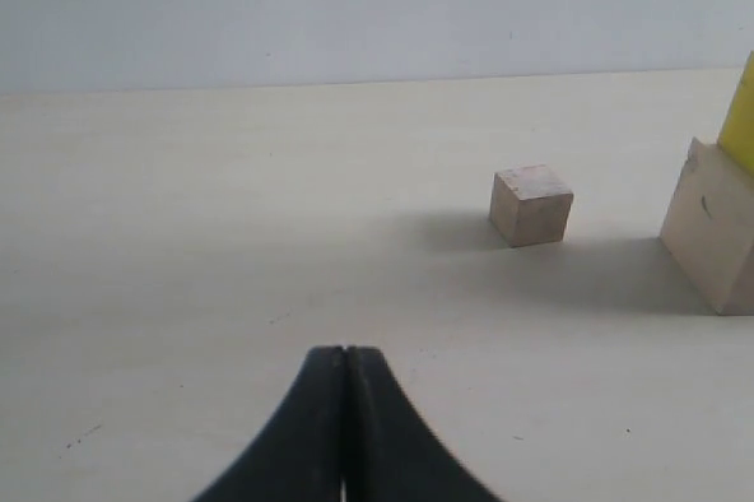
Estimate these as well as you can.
distance left right from fingers to the tiny cube?
122 mm to the right
How far is it, along the gripper's heading, from the fingertips to the tiny cube?
294 mm
